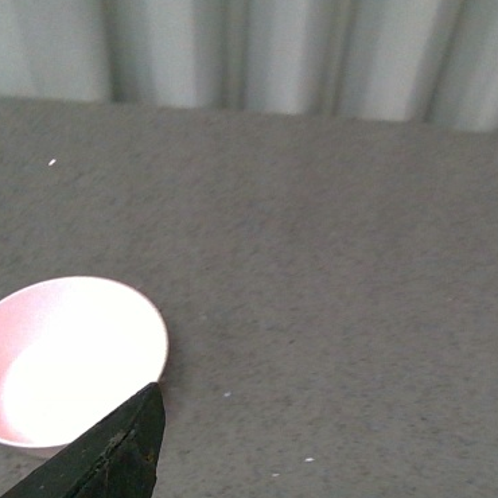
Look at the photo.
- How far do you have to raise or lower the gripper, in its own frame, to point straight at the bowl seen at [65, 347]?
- 16.1 centimetres down
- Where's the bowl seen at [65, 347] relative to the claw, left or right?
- left
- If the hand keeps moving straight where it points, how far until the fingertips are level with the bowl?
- roughly 22.3 centimetres
